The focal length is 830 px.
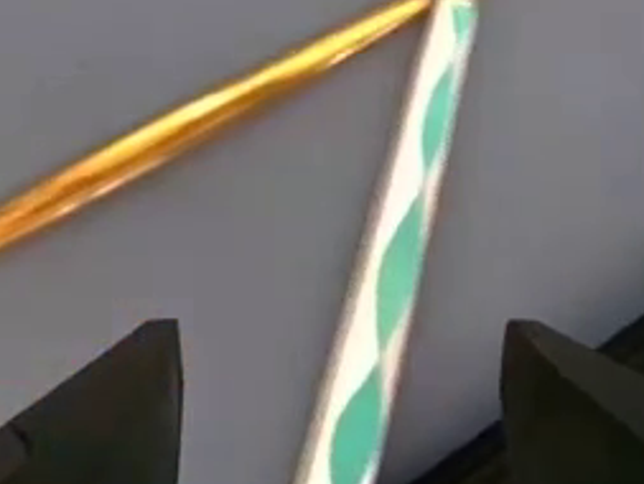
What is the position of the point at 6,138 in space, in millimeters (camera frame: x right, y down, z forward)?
(-64, -21, 162)

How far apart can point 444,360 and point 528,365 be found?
0.272ft

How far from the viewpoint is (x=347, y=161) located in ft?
0.56

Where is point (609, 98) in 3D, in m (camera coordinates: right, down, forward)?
(0.058, -0.029, 0.170)

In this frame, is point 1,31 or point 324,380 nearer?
point 1,31

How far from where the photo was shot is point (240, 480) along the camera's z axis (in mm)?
190

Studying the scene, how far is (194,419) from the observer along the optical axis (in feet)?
0.60

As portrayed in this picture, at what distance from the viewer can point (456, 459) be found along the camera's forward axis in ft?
0.62

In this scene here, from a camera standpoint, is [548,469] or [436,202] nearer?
[548,469]

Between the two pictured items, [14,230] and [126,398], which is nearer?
[126,398]

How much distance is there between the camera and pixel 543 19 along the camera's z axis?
0.538 feet

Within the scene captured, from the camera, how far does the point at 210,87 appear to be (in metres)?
0.16

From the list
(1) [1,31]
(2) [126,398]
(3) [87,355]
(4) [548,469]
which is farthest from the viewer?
(3) [87,355]

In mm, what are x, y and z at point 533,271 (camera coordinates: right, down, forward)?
(45, 6, 180)

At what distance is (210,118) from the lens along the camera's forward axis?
164mm

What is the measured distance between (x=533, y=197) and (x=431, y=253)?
24mm

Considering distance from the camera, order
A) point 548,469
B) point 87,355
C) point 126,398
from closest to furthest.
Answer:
point 126,398 < point 548,469 < point 87,355

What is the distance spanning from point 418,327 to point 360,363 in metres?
0.01

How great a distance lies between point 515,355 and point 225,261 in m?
0.08

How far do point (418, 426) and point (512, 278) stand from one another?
0.04 meters

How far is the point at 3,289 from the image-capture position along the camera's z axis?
0.562 feet

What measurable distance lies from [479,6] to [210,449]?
11.2 cm

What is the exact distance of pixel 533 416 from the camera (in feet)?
0.33
